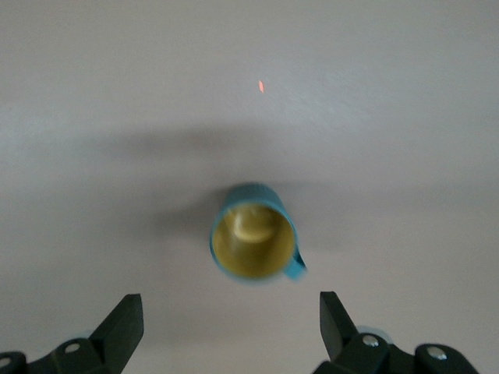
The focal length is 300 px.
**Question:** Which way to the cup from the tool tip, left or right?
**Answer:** right

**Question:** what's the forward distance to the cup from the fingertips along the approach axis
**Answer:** 8.4 inches

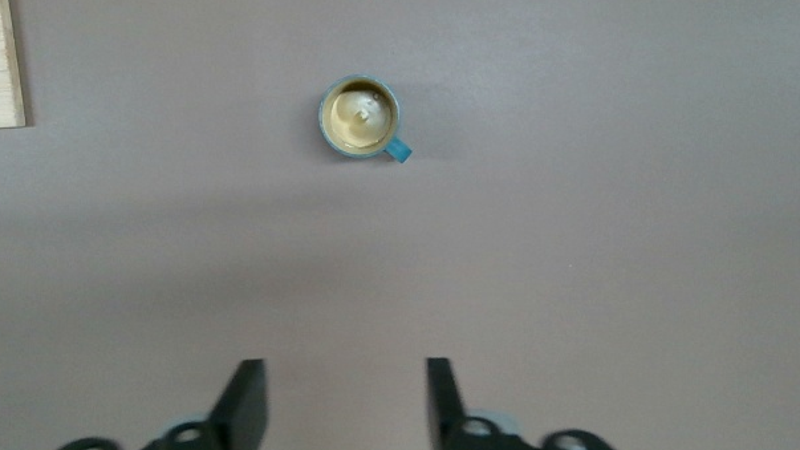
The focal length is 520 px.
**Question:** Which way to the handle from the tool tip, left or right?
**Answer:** right

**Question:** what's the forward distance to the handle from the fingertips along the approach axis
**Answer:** 17.0 inches

